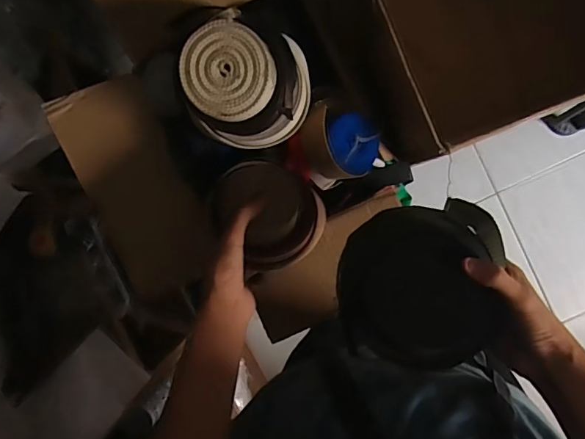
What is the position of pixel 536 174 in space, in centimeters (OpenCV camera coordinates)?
(65.5, -12.1, 123.3)

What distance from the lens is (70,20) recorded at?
3.607ft

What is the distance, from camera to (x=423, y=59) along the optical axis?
0.832 meters

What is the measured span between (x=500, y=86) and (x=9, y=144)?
777mm

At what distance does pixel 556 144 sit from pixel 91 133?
3.758ft

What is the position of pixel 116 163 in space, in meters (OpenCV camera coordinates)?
(-0.216, -0.069, 0.566)

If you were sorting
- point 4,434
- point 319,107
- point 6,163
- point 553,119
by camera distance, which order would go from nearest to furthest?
1. point 4,434
2. point 319,107
3. point 6,163
4. point 553,119

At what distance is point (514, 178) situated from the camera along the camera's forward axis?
1235mm

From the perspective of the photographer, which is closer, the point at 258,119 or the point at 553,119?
the point at 258,119

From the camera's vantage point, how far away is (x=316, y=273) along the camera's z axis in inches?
22.26

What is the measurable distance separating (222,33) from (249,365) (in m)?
0.937

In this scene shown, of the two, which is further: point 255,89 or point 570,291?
point 570,291

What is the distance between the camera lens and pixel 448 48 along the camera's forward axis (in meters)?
0.810

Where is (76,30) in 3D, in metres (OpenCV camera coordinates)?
(-0.526, -0.460, 1.130)

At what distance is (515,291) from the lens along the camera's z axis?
0.365m

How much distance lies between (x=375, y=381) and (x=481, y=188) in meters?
0.971

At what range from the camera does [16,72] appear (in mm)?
657

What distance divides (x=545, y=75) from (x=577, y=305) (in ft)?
2.588

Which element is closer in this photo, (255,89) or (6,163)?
(255,89)

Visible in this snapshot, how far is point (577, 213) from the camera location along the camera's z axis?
49.13 inches

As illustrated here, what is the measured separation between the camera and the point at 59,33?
949 mm

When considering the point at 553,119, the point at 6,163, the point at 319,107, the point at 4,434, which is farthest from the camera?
the point at 553,119

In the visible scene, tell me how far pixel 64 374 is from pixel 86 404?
0.110 feet
